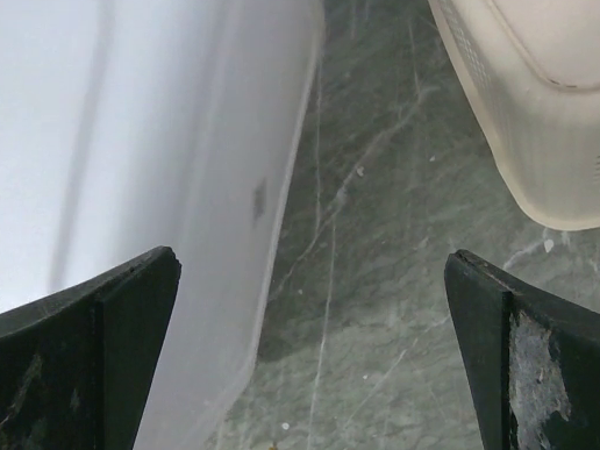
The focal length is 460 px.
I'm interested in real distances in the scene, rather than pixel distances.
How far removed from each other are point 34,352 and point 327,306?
39.8 cm

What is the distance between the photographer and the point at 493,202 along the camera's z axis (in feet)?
1.332

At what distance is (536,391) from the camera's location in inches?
3.51

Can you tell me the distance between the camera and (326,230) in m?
0.485

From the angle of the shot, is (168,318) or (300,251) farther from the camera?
(300,251)

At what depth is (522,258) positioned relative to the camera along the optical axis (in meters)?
0.385

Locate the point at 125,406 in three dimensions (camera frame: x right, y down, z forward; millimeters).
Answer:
(-42, 43, 114)

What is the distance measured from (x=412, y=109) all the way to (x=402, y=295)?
7.54 inches

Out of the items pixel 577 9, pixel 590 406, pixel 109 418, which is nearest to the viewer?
pixel 590 406

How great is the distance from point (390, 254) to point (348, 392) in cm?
13.6

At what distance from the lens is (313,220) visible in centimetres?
49.6

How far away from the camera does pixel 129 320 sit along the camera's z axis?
0.378 feet

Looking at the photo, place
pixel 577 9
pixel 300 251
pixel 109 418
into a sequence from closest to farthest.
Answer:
pixel 109 418 → pixel 577 9 → pixel 300 251

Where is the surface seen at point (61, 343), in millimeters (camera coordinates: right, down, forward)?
(-43, 21, 86)

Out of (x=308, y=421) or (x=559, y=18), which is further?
(x=308, y=421)

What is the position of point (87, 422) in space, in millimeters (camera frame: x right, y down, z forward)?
(-43, 40, 96)

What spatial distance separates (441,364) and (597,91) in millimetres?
268

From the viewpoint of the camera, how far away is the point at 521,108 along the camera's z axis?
23.6 cm

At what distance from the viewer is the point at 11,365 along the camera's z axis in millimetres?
73

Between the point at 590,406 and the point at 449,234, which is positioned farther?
the point at 449,234

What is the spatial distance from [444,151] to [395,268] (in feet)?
0.406

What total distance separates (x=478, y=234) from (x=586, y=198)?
0.342 ft

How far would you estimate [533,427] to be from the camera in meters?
0.091
